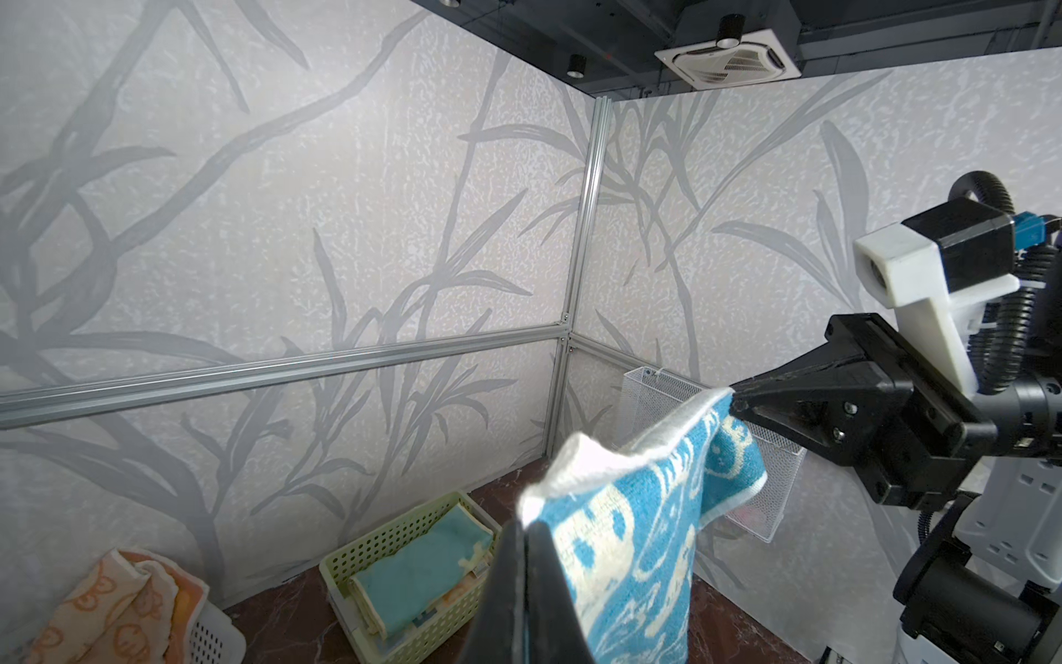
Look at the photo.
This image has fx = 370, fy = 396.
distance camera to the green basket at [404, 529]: 29.1 inches.
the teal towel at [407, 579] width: 4.5 inches.
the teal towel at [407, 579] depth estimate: 26.5 inches.
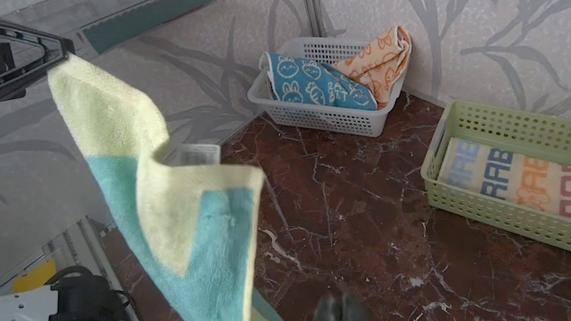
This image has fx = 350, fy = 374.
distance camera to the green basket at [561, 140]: 26.3 inches.
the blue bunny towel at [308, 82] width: 3.9 inches.
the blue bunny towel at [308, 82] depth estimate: 32.2 inches.
